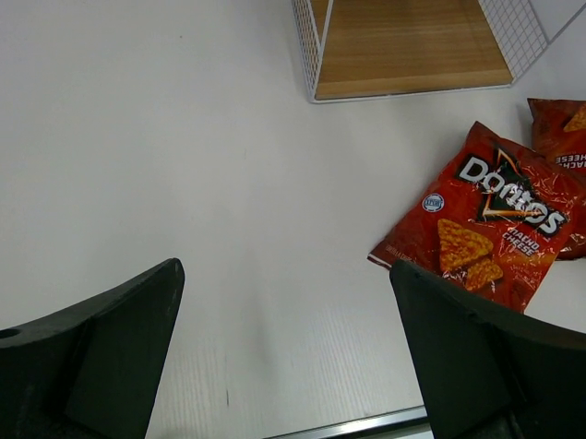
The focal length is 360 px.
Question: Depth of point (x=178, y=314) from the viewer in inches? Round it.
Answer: I'd estimate 15 inches.

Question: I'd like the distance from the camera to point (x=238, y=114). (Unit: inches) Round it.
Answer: Depth: 19 inches.

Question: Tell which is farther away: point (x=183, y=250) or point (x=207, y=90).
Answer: Point (x=207, y=90), it's more distant.

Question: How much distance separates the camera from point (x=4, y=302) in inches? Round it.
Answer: Roughly 15 inches from the viewpoint.

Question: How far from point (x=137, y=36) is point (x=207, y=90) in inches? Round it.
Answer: That's roughly 5 inches.

